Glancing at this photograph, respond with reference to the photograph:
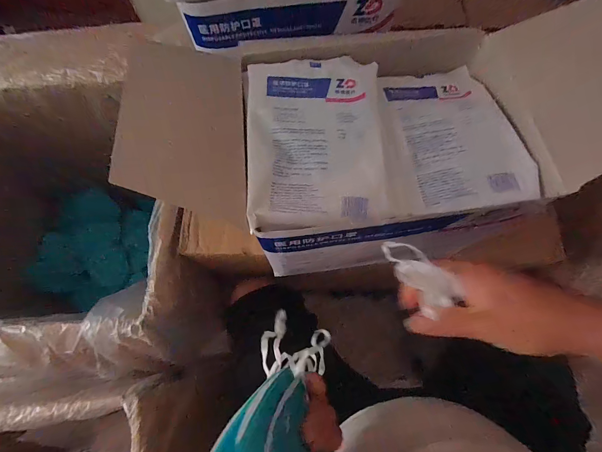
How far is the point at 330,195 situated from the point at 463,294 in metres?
0.130

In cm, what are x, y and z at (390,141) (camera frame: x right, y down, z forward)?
(8.7, -8.3, 28.7)

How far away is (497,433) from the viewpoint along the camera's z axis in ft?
0.968

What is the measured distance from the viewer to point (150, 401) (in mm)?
374

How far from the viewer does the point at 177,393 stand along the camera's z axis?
0.402 metres

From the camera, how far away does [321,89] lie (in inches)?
11.17

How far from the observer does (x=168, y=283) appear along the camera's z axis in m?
0.403

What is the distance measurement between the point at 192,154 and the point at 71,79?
0.290 meters

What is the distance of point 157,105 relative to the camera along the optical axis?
0.414m

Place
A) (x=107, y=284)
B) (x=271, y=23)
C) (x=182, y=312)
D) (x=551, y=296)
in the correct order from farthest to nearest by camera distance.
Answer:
(x=107, y=284), (x=182, y=312), (x=271, y=23), (x=551, y=296)

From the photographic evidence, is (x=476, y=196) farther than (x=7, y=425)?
No

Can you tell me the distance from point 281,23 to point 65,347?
0.508 metres

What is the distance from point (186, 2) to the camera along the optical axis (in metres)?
0.333

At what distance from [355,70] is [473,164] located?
0.148 meters

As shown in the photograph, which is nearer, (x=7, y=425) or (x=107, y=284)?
(x=7, y=425)

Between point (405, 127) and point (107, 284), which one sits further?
point (107, 284)

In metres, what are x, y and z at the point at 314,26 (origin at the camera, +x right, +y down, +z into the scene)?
(0.017, -0.250, 0.367)

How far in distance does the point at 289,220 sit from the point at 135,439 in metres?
0.337

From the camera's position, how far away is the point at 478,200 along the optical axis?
0.270m

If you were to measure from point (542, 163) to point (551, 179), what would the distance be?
0.017 metres

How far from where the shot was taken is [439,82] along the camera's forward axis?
0.331 meters

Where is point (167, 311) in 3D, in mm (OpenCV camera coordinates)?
(-181, 116, 400)

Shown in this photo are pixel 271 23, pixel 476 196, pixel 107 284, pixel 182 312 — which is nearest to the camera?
pixel 476 196
